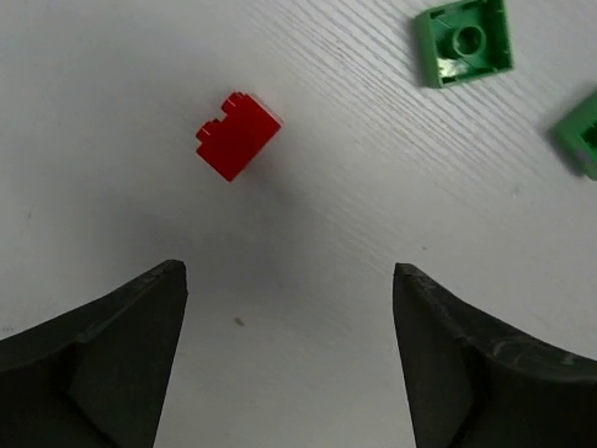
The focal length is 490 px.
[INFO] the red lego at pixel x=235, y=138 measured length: 1.2 inches
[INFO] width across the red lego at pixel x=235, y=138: 0.8 inches
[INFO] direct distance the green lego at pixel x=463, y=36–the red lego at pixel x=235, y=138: 4.1 inches
